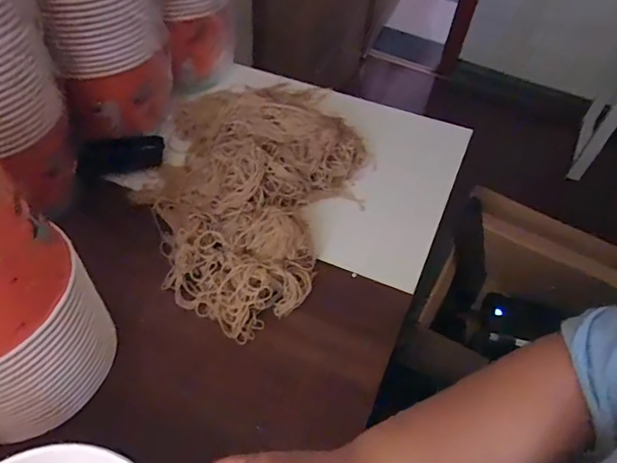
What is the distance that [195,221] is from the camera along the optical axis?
588 millimetres

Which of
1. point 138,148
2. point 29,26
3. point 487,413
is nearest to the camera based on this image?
point 487,413

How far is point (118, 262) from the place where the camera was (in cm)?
66.5

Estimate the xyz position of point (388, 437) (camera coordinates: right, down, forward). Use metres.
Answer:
(0.055, 0.142, 0.336)

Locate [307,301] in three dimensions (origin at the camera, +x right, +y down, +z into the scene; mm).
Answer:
(-1, 79, 557)

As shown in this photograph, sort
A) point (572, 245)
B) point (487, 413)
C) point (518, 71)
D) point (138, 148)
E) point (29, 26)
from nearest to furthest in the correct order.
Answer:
1. point (487, 413)
2. point (29, 26)
3. point (138, 148)
4. point (572, 245)
5. point (518, 71)

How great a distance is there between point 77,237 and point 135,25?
0.280m

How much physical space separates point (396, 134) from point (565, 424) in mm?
604

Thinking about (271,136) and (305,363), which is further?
(271,136)

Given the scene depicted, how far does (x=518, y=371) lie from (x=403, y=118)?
1.800ft

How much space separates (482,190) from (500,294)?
0.219m

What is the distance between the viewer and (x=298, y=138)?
2.115ft

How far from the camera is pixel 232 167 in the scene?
23.21 inches

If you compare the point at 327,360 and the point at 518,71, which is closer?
the point at 327,360

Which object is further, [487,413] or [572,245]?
[572,245]

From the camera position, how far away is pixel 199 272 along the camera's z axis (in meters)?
0.562

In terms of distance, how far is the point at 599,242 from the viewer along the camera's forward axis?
2.821 ft

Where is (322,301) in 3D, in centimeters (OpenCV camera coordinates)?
(1.6, 8.0, 56.2)

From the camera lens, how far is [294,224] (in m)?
0.560

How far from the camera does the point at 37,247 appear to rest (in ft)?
1.225

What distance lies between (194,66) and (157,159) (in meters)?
0.175

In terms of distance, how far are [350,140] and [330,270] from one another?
223 mm

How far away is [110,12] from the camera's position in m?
0.558
